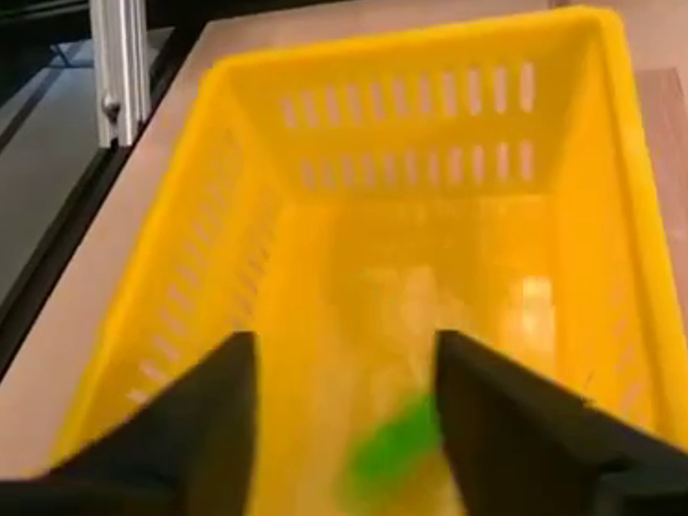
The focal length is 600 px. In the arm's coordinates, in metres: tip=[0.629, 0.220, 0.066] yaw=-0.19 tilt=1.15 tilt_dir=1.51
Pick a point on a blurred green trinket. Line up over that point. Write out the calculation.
Blurred green trinket: pixel (393, 454)
Spot straight below the gripper: (407, 483)
Offset right in the image ≈ -0.002 m
Offset up in the image ≈ 0.008 m
Image right, in the arm's axes = (cos(yaw), sin(yaw)) = (cos(-0.19), sin(-0.19)) = (0.982, -0.189)
Image up, in the arm's axes = (-sin(yaw), cos(yaw)) = (0.189, 0.982)
Move = offset right × image right + offset up × image up = -0.002 × (0.982, -0.189) + 0.008 × (0.189, 0.982) = (0.000, 0.008) m
New position = tip + move = (0.629, 0.220) + (0.000, 0.008) = (0.629, 0.228) m
Length of the move = √(0.000² + 0.008²) = 0.008 m
Lined up to begin with (within 0.02 m)? 0.008 < 0.02, so yes
